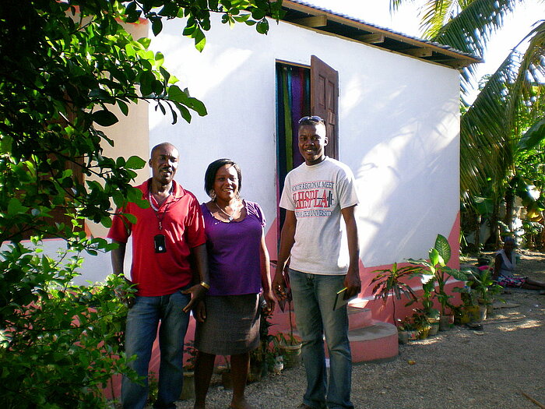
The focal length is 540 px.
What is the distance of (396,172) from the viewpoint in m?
6.56

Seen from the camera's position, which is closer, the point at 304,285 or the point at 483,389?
the point at 304,285

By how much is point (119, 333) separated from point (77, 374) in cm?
239

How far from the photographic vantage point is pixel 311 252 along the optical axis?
11.3ft

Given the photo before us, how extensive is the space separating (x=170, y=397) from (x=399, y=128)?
4.48 m

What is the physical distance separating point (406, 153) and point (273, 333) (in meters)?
2.97

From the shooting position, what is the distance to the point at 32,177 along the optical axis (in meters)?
1.42

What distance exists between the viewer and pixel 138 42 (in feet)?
5.10

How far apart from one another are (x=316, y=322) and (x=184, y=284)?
0.90 meters

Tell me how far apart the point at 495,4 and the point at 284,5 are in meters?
6.59

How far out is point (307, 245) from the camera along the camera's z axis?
3473 millimetres

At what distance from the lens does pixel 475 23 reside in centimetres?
995

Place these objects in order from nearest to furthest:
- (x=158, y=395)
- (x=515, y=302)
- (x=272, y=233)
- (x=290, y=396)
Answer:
(x=158, y=395)
(x=290, y=396)
(x=272, y=233)
(x=515, y=302)

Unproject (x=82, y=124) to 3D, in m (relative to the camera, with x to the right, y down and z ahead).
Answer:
(-0.43, -0.18, 1.23)

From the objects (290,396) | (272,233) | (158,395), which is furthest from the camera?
(272,233)

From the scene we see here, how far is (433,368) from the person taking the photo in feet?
16.1

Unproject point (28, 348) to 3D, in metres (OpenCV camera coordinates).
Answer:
(-0.64, 0.38, 1.40)

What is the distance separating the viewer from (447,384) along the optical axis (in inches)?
177

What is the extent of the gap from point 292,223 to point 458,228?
13.9 feet

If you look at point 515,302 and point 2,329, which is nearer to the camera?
point 2,329

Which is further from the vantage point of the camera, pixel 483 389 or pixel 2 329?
pixel 483 389

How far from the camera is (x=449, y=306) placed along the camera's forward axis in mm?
6645

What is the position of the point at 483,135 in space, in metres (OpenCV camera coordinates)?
(3.30, -1.08, 8.38)
